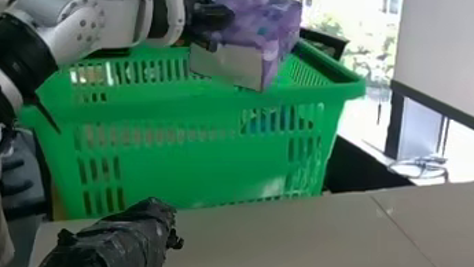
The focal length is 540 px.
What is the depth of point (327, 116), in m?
0.636
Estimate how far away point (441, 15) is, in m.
1.127
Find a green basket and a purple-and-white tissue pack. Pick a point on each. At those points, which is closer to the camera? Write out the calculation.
Green basket: at (264, 157), depth ≈ 64.1 cm
Purple-and-white tissue pack: at (246, 55), depth ≈ 55.5 cm
Comparison: 55.5 < 64.1
Answer: purple-and-white tissue pack
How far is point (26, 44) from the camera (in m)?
0.391
